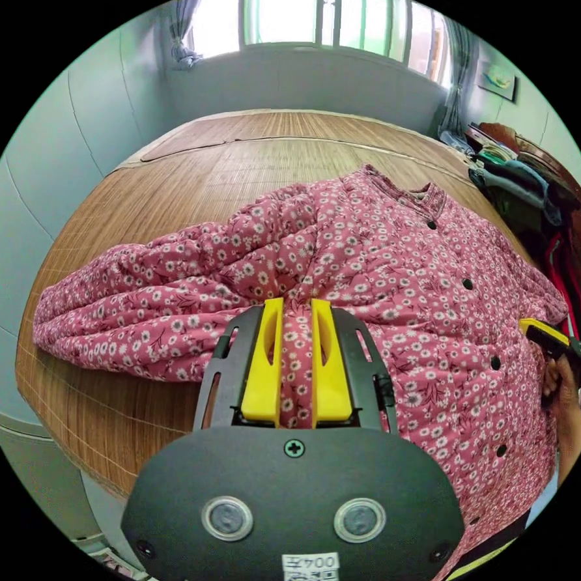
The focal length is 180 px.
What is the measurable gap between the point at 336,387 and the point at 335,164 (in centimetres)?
46.9

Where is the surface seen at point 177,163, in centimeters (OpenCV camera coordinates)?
(-34.6, -39.7, 43.2)

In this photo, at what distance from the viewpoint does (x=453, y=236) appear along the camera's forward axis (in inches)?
9.31

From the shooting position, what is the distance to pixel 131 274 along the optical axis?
169 millimetres

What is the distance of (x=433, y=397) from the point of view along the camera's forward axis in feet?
0.378

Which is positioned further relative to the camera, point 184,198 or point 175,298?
point 184,198

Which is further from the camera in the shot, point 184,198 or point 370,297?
point 184,198

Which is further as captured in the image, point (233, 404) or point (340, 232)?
point (340, 232)

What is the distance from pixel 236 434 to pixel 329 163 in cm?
49.7

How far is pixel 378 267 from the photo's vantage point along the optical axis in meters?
0.184

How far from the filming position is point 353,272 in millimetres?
181

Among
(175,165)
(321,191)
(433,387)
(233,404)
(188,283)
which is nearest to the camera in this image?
(233,404)

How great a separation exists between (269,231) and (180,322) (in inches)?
4.98

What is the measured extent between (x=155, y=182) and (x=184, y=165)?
0.096 m

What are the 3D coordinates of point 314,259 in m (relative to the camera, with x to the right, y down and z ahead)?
(0.025, -0.032, 0.191)

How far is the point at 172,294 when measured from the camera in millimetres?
156

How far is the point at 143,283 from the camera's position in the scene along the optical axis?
0.562 feet

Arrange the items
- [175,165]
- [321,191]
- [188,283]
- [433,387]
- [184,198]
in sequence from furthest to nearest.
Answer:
[175,165], [184,198], [321,191], [188,283], [433,387]

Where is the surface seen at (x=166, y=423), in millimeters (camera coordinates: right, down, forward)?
(-126, 130, 128)

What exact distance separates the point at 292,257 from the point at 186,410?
0.610 feet

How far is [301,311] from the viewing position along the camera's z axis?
0.559ft

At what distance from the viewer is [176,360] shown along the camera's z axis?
12.7 centimetres

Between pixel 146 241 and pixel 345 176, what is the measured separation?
0.360 meters
